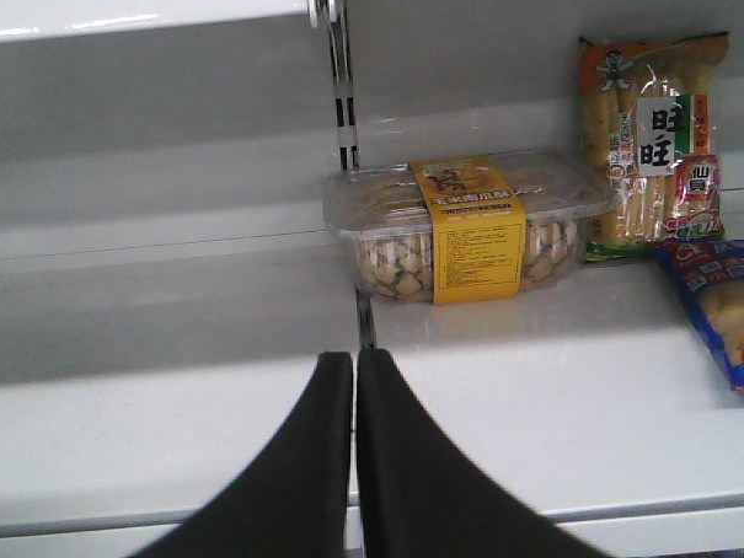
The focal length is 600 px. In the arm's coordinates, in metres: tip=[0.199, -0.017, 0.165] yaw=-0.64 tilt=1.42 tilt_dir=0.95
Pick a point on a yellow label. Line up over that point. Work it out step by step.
Yellow label: at (477, 213)
Spot straight below the gripper: below the picture
Offset right in the picture ~ 0.093 m
Offset up in the picture ~ 0.335 m
Picture right, in the arm's axes = (cos(yaw), sin(yaw)) = (cos(-0.64), sin(-0.64)) = (0.802, -0.597)
Picture up, in the arm's axes = (-sin(yaw), cos(yaw)) = (0.597, 0.802)
Move = offset right * picture right + offset up * picture up = 0.093 * (0.802, -0.597) + 0.335 * (0.597, 0.802) = (0.275, 0.213) m
New position = tip + move = (0.199, -0.017) + (0.275, 0.213) = (0.474, 0.196) m
Distance to move = sqrt(0.275**2 + 0.213**2) = 0.348 m
Already lined up (within 0.02 m)? 0.348 >= 0.02, so no
